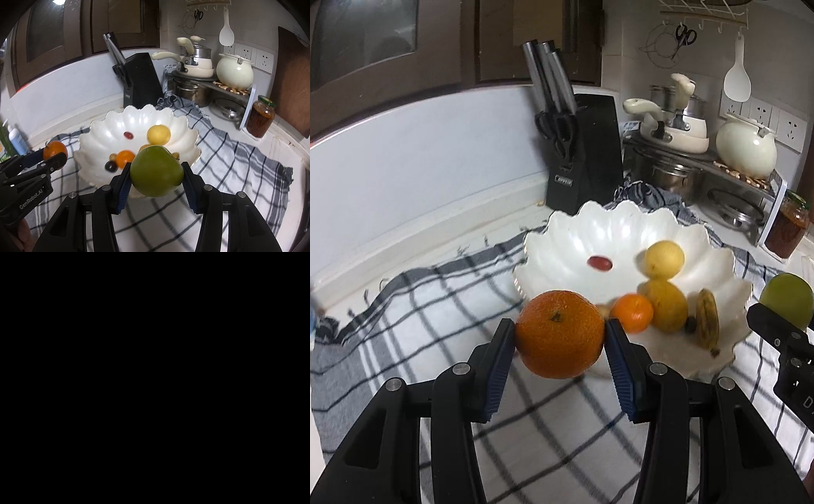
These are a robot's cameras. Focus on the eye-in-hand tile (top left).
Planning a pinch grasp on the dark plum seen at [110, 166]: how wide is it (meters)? 0.028
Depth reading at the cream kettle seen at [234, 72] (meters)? 0.317
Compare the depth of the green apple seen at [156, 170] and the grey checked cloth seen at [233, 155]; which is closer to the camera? green apple
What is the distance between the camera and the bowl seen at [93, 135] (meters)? 0.294
